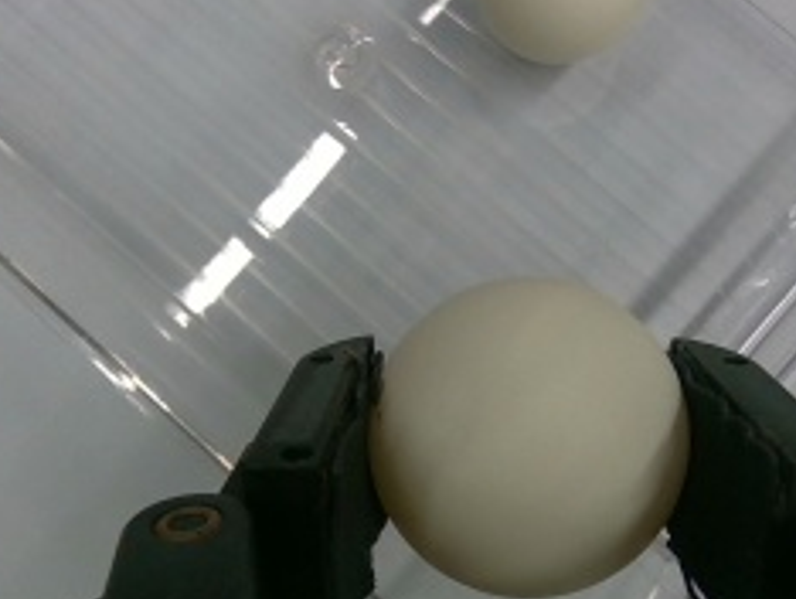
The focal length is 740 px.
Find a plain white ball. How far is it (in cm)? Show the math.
Position in the image: (559, 8)
Endpoints: (484, 15), (637, 15)
Size in pixels = 637 - 484 = 153 px
Actual size ≈ 3.3 cm
Distance = focal length * actual size / size in pixels = 740 * 3.3 / 153 = 16.0 cm
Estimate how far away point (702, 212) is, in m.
0.187
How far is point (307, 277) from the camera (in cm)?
19.1
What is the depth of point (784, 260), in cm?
18.6
